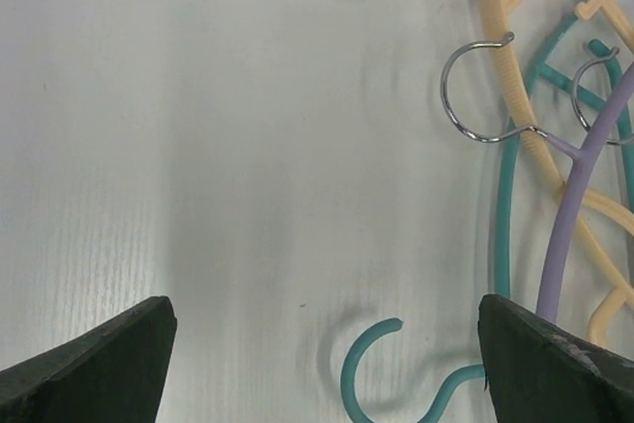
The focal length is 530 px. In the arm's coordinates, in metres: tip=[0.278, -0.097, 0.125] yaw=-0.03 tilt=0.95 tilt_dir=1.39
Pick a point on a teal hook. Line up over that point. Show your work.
Teal hook: pixel (350, 378)
Where the gripper would land: (277, 290)
Offset right in the picture ~ 0.032 m
Offset up in the picture ~ -0.040 m
Picture right, in the arm's axes = (cos(yaw), sin(yaw)) = (cos(-0.03), sin(-0.03)) = (1.000, -0.030)
Picture up, in the arm's axes = (-sin(yaw), cos(yaw)) = (0.030, 1.000)
Move = offset right * picture right + offset up * picture up = 0.032 * (1.000, -0.030) + (-0.040) * (0.030, 1.000) = (0.031, -0.041) m
Target = tip + move = (0.278, -0.097) + (0.031, -0.041) = (0.309, -0.138) m
Distance to move = sqrt(0.031**2 + (-0.041)**2) = 0.051 m
Already lined up (within 0.02 m)? 0.051 >= 0.02, so no
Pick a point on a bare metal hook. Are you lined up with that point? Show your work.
Bare metal hook: pixel (444, 85)
Where the gripper would land: (277, 290)
Offset right in the picture ~ 0.087 m
Offset up in the picture ~ 0.107 m
Picture right, in the arm's axes = (cos(yaw), sin(yaw)) = (cos(-0.03), sin(-0.03)) = (1.000, -0.030)
Picture up, in the arm's axes = (-sin(yaw), cos(yaw)) = (0.030, 1.000)
Move = offset right * picture right + offset up * picture up = 0.087 * (1.000, -0.030) + 0.107 * (0.030, 1.000) = (0.090, 0.104) m
Target = tip + move = (0.278, -0.097) + (0.090, 0.104) = (0.368, 0.007) m
Distance to move = sqrt(0.090**2 + 0.104**2) = 0.138 m
Lined up (within 0.02 m)? 0.138 >= 0.02, so no
